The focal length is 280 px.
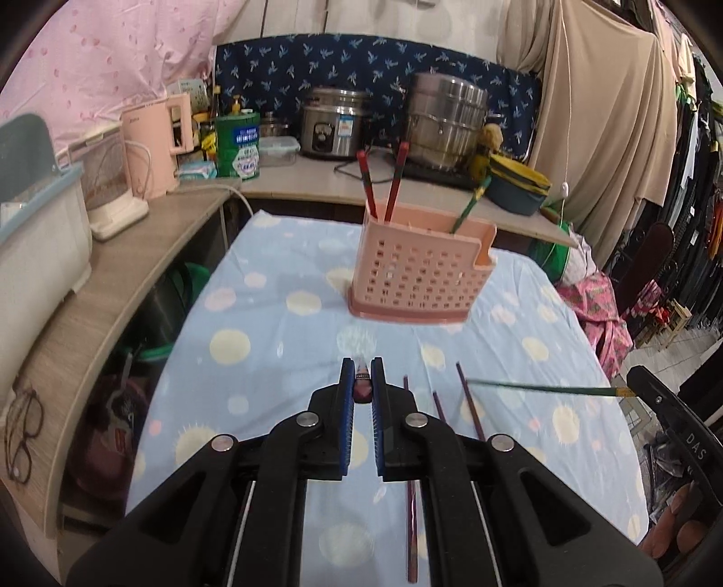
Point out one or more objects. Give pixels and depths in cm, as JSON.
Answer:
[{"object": "pink kettle", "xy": [156, 145], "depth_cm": 43.6}, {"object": "rice cooker", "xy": [335, 124], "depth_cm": 77.8}, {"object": "dark red chopstick", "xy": [363, 392], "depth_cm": 11.4}, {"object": "pink perforated basket", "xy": [420, 276], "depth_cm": 33.9}, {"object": "steel pot", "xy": [445, 118], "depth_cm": 69.2}]

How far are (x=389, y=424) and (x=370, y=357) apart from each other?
26.1 centimetres

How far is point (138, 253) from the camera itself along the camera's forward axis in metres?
0.35

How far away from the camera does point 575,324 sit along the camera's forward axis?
17.55 inches

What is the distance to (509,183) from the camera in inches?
28.46

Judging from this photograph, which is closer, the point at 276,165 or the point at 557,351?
the point at 557,351

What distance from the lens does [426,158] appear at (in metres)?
0.81

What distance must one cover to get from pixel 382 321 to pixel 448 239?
0.483ft

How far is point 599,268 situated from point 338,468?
1510 mm

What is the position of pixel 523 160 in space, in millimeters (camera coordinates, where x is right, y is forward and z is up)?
(708, 972, 583)

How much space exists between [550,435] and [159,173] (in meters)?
0.89

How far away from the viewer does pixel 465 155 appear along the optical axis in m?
0.80

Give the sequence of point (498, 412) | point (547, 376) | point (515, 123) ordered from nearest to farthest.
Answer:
point (498, 412) < point (547, 376) < point (515, 123)

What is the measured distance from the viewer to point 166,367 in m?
0.27

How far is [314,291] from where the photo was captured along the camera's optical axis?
402mm

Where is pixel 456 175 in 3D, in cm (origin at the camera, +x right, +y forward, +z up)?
(31.1, 82.3, 38.9)

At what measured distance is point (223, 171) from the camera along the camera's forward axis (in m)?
0.63

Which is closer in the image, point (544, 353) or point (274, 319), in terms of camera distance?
point (274, 319)
